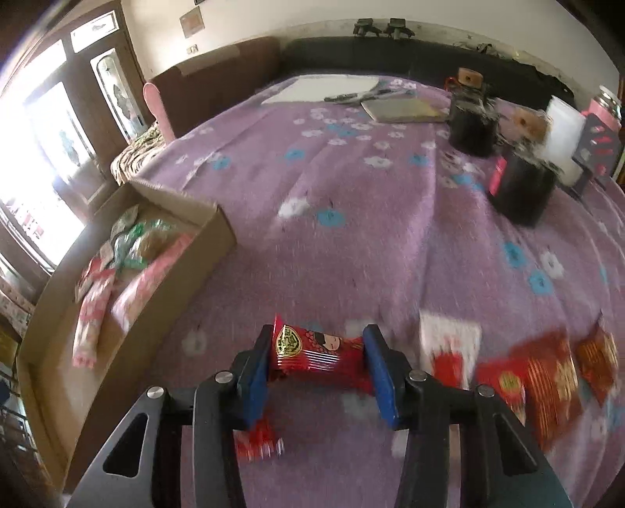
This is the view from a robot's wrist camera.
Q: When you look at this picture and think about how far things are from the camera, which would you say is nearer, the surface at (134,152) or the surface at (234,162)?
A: The surface at (234,162)
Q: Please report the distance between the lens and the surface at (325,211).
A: 7.0 inches
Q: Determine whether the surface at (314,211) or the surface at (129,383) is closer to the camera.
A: The surface at (129,383)
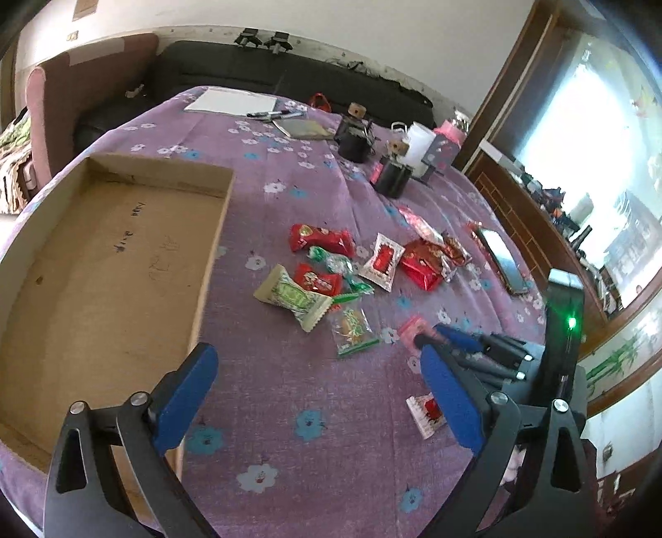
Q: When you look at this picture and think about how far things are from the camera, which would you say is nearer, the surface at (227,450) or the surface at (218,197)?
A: The surface at (227,450)
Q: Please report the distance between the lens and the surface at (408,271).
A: 11.4 inches
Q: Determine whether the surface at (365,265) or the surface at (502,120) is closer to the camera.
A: The surface at (365,265)
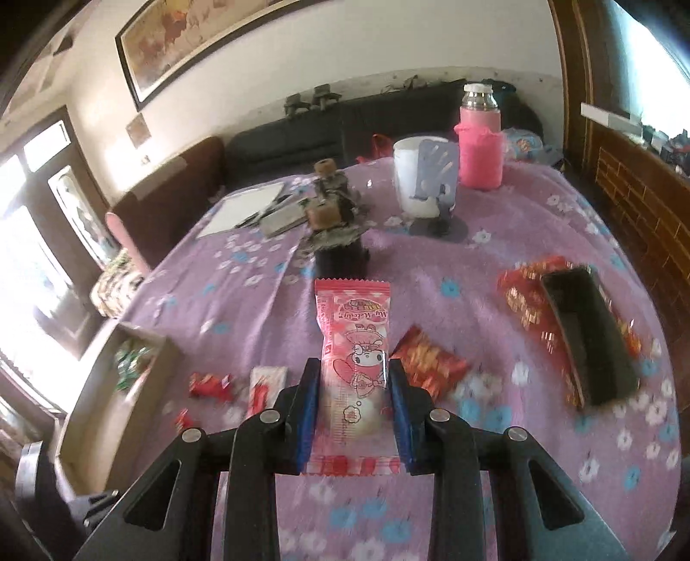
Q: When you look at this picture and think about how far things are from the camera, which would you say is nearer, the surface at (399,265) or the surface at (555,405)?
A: The surface at (555,405)
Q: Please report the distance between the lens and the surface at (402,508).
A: 5.7 inches
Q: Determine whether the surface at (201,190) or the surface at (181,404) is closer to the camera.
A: The surface at (181,404)
